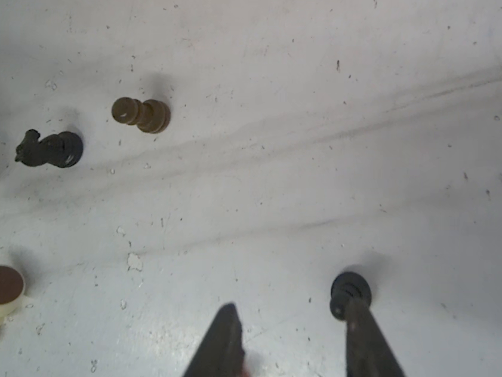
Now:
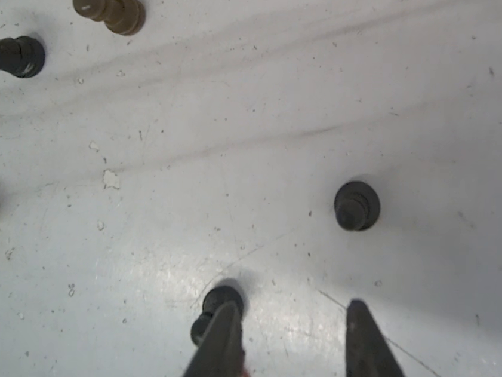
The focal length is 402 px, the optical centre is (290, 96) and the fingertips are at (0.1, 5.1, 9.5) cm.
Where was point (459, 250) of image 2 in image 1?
[443, 340]
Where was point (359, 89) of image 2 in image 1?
[352, 187]
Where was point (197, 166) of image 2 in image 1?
[210, 252]
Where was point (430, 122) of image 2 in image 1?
[413, 219]
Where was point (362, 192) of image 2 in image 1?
[355, 283]
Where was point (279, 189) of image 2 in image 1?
[282, 276]
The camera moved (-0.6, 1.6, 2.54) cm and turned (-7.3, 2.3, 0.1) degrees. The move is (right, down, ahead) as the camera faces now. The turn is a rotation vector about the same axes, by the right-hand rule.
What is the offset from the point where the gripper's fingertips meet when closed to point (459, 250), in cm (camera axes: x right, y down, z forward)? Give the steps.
Match in image 1: (443, 340)
Lens distortion: small
With the camera's turn undone = (443, 340) rotated by (7.3, -2.3, -0.1) degrees = (416, 272)
Disparity in x = 416 - 459 = -43 px
Pixels from centre = 416 - 290 = 126 px
Depth = (focal length * move right - pixels from centre * move ahead) / disparity = (402 * (-0.6) - 126 * 2.54) / (-43) = (-241.2 - 320.04) / (-43) = -561.24 / (-43) = 13.1 cm
Right of the camera ~ 5.5 cm
Down from the camera ~ 4.6 cm
Offset = (right, down, depth) - fingertips = (5.5, 4.6, 13.1) - (0.1, 5.1, 9.5) = (5.4, -0.5, 3.6) cm
Between the fingers? no
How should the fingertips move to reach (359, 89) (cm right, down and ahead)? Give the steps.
Match in image 1: (352, 187)
Lens distortion: small, but non-square pixels can throw off triangulation
Depth by eye ~ 14.4 cm
Right of the camera = (x - centre x) * depth / focal length = (359 - 290) * 14.4 / 402 = 2.5 cm
Down from the camera = (y - centre y) * depth / focal length = (89 - 96) * 14.4 / 402 = -0.3 cm
Offset = (right, down, depth) - fingertips = (2.5, -0.3, 14.4) - (0.1, 5.1, 9.5) = (2.4, -5.4, 4.9) cm
Between the fingers? no
